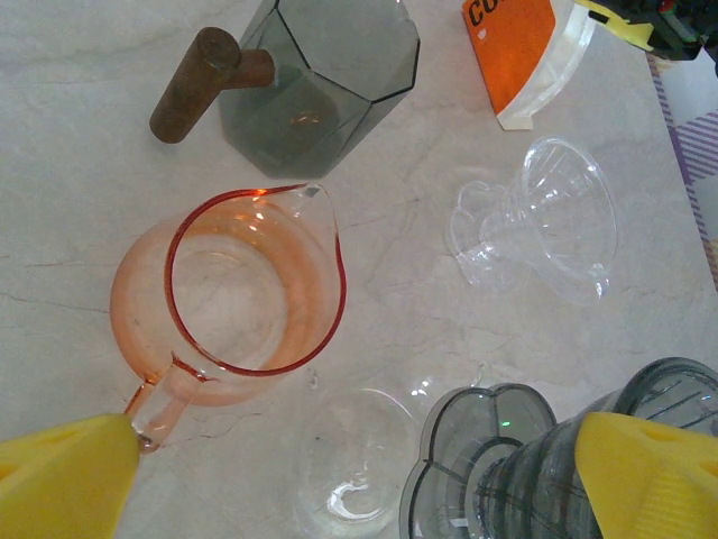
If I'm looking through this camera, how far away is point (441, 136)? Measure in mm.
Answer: Roughly 370 mm
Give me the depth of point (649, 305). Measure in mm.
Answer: Roughly 481 mm
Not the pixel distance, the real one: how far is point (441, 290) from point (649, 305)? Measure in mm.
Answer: Roughly 299 mm
